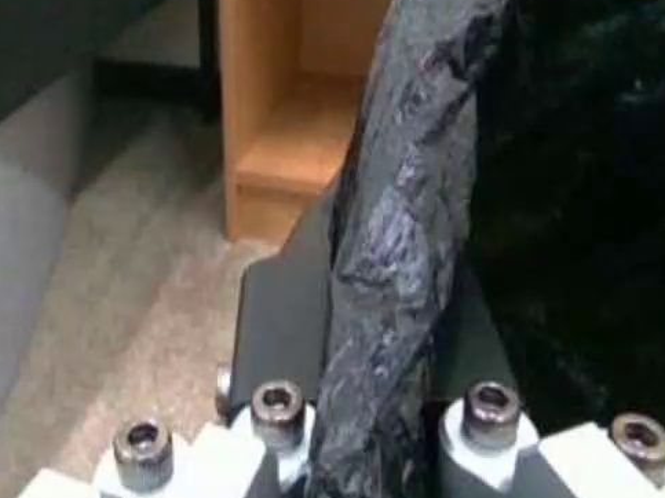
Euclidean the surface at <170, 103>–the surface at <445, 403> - 102.3 cm.
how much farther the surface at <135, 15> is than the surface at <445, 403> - 58.0 cm.
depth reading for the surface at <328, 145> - 80.4 cm.
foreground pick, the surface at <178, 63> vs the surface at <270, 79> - The surface at <270, 79>.
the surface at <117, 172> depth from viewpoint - 88.0 cm.
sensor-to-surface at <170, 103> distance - 106.6 cm.
